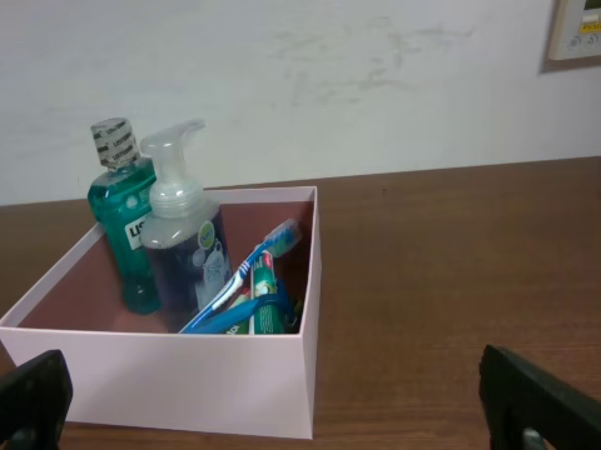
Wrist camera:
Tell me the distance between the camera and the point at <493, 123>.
The depth of the point at <493, 123> is 0.601 m.
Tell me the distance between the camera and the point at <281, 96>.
The depth of the point at <281, 96> is 0.575 m.
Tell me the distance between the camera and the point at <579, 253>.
The depth of the point at <579, 253> is 0.421 m.
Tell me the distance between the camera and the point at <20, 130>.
The depth of the point at <20, 130> is 0.587 m.
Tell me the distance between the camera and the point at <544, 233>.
The depth of the point at <544, 233> is 0.456 m.
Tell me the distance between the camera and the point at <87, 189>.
The depth of the point at <87, 189> is 0.641 m.
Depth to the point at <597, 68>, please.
The camera is separated from the point at <597, 68> by 0.565 m.
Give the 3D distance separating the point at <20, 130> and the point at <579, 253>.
Measured in 3D, the distance from the point at <20, 130> to the point at <579, 253> is 0.743 m.
